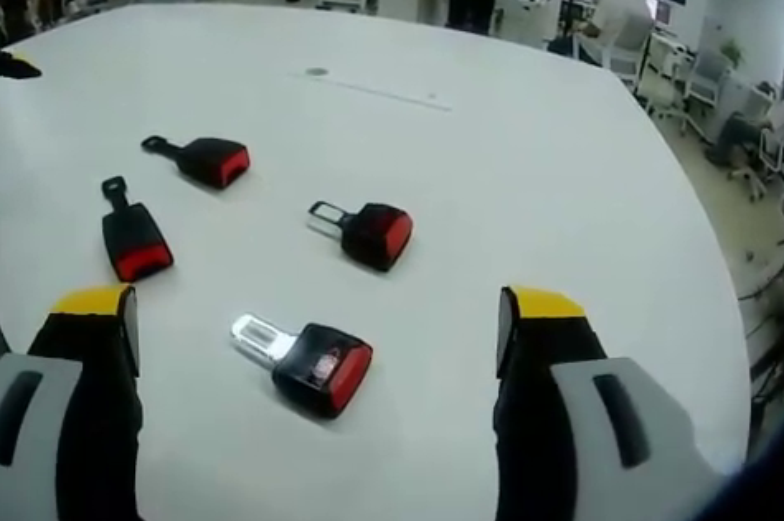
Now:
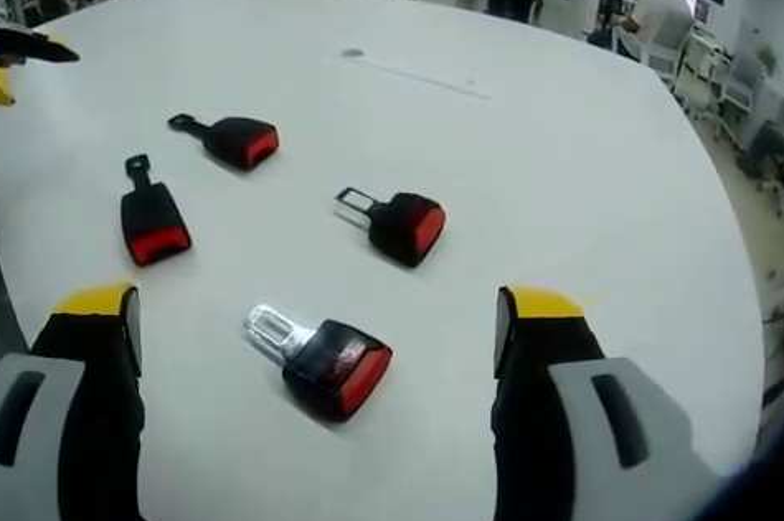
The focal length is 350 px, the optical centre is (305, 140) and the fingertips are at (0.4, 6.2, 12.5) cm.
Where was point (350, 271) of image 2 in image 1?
[325, 278]
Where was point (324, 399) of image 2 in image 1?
[313, 398]
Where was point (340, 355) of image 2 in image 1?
[326, 354]
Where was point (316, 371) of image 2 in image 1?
[304, 371]
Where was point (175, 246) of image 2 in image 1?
[158, 263]
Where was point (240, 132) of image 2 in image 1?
[212, 152]
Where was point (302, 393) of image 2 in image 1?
[292, 393]
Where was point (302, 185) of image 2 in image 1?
[275, 202]
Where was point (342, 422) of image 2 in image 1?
[332, 418]
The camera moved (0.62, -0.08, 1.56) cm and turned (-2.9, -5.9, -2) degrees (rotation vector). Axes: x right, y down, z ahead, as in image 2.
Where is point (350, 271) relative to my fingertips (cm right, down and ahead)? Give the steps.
Same point in image 1: (325, 278)
Lens distortion: too large to triangulate
Depth ~ 24.1 cm
Right of the camera ~ 3.3 cm
Down from the camera ~ 9.5 cm
Offset = (right, down, depth) - fingertips = (3.3, 9.5, 24.1) - (0.4, 6.2, 12.5) = (2.9, 3.3, 11.6) cm
Would closing now pinch that exact spot? no
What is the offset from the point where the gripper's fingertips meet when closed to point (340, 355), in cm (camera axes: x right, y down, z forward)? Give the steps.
Same point in image 1: (326, 354)
Lens distortion: noticeable, but triangulation still works here
Corrected for the turn = (326, 354) rotated by (2.9, 5.9, 2) degrees = (354, 334)
Parallax in y = 334 - 355 = -21 px
Pixels from centre = 334 - 140 = 194 px
Depth = (focal length * move down - pixels from centre * move ahead) / parallax = (350 * (-0.08) - 194 * 1.56) / (-21) = (-28 - 302.64) / (-21) = -330.64 / (-21) = 15.7 cm
Right of the camera ~ 1.9 cm
Down from the camera ~ 11.2 cm
Offset = (right, down, depth) - fingertips = (1.9, 11.2, 15.7) - (0.4, 6.2, 12.5) = (1.5, 5.0, 3.2) cm
Would closing now pinch that exact spot? no
